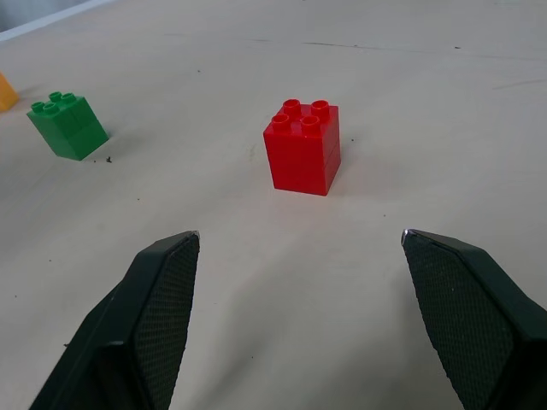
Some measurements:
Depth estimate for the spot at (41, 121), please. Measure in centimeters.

23.2 centimeters

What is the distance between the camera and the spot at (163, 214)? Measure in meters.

0.182 meters

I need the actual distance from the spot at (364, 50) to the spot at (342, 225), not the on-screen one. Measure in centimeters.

19.7 centimeters

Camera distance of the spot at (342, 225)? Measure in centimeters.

15.4 centimeters

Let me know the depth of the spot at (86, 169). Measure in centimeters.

23.5 centimeters

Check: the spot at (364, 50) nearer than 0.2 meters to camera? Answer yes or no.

No

